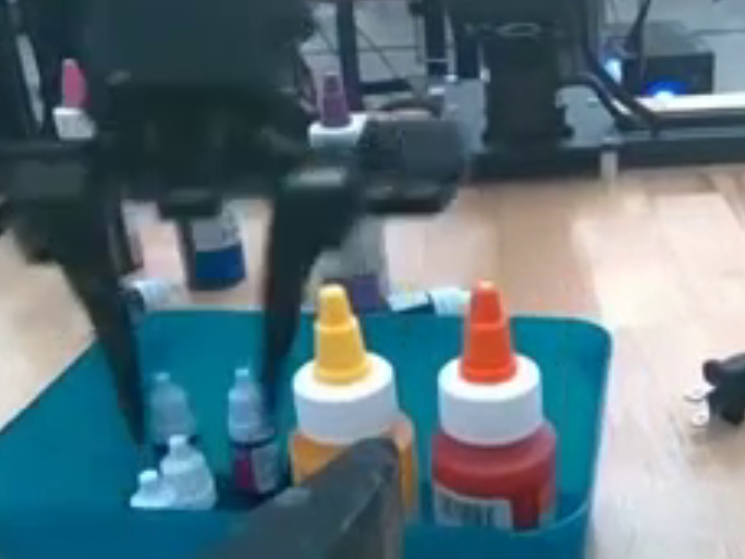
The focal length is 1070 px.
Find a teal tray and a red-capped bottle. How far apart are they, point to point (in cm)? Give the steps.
Teal tray: at (76, 550), depth ≈ 28.1 cm
Red-capped bottle: at (491, 446), depth ≈ 27.2 cm
Difference in the image plane ≈ 11.4 cm
Depth difference = 28.1 − 27.2 = 0.9 cm
Distance = √(difference in the image plane² + depth difference²) = √(11.4² + 0.9²) = 11.4 cm
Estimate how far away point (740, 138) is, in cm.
74.3
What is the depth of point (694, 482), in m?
0.399
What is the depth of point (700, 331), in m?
0.510
